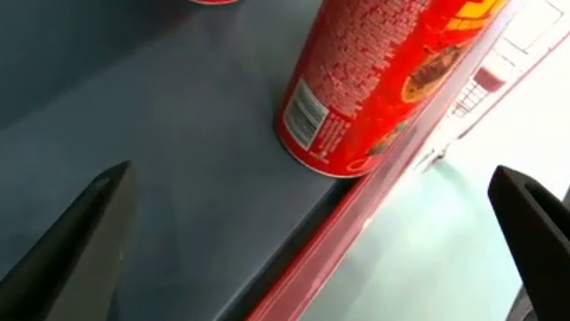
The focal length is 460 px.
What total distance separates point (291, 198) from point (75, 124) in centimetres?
11.4

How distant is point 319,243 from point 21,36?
0.635ft

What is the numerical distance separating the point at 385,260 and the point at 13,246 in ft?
4.067

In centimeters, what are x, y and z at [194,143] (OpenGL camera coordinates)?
(-4.7, 0.8, -24.0)

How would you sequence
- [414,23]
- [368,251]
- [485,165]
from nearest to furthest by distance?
[414,23], [368,251], [485,165]

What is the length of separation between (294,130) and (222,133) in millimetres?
39

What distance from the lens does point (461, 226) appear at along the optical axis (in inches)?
58.58

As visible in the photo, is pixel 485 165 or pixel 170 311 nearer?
pixel 170 311

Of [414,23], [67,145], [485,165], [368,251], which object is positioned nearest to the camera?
[414,23]

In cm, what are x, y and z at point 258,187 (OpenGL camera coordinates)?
(-1.4, -1.4, -23.3)

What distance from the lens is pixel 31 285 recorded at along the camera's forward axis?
3.15 inches

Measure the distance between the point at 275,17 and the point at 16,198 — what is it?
19.1 centimetres

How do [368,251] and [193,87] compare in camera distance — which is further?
[368,251]

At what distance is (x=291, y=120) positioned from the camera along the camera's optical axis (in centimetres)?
24.1

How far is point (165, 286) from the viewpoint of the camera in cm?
19.3

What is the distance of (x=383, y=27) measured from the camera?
7.15 inches

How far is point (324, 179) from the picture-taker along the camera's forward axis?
0.247 m

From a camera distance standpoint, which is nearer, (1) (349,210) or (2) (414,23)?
(2) (414,23)

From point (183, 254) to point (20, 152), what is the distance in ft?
0.297

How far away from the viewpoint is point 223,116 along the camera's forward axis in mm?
254

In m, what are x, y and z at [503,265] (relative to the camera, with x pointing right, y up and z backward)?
(0.695, -0.336, -1.429)

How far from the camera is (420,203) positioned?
58.87 inches

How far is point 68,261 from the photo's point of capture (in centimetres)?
8.7
